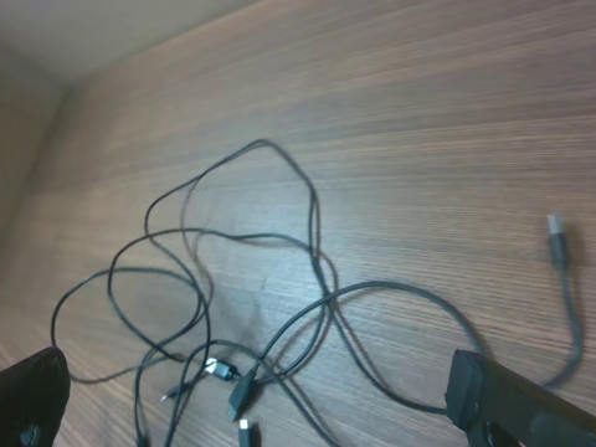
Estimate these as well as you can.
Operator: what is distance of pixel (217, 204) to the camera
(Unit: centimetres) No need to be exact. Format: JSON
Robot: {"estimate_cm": 44}
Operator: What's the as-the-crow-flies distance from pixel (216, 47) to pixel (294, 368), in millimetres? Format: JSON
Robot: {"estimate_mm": 451}
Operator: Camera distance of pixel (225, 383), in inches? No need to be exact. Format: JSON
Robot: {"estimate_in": 14}
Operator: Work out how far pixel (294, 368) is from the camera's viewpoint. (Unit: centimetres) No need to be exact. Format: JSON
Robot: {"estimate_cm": 33}
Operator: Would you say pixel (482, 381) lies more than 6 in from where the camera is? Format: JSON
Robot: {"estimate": false}
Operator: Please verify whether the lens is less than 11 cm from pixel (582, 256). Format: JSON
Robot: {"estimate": false}
